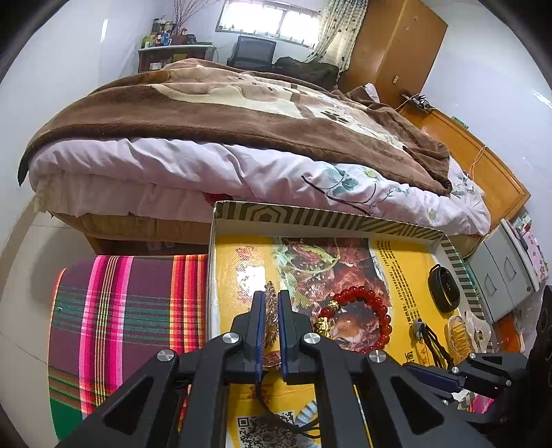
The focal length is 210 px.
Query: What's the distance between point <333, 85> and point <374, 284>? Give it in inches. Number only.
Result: 95.9
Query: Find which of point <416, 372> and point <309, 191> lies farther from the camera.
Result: point <309, 191>
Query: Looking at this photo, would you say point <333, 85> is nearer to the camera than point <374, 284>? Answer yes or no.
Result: no
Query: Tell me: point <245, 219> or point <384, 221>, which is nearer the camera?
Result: point <245, 219>
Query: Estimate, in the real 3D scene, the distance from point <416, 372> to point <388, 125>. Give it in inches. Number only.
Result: 60.9
